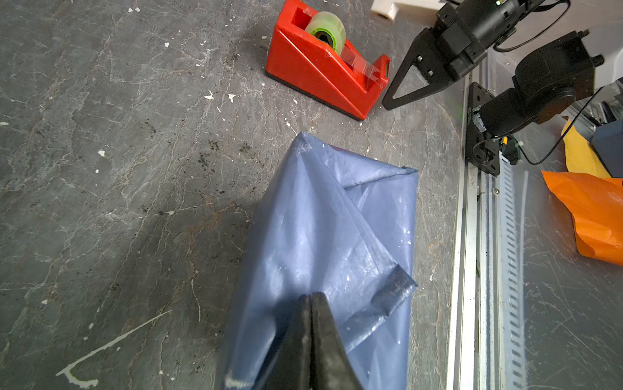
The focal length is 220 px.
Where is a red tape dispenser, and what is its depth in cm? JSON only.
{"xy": [314, 61], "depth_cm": 25.4}
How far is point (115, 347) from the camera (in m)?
0.159
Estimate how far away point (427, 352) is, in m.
0.243
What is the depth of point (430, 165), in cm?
34.1
